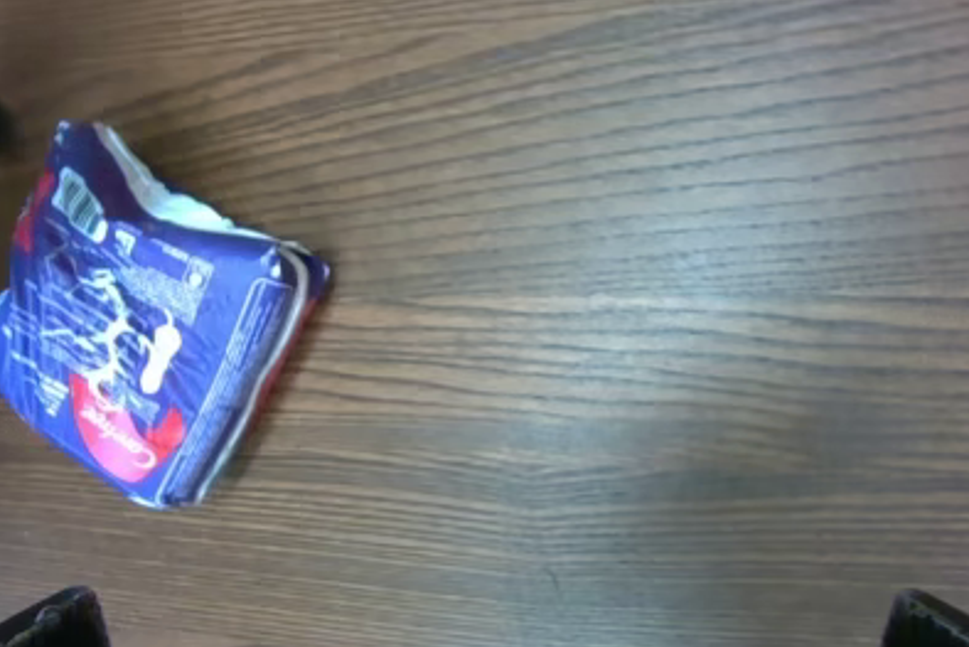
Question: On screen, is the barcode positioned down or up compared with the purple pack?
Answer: Up.

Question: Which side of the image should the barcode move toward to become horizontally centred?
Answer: Right.

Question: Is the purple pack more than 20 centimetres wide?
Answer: No.

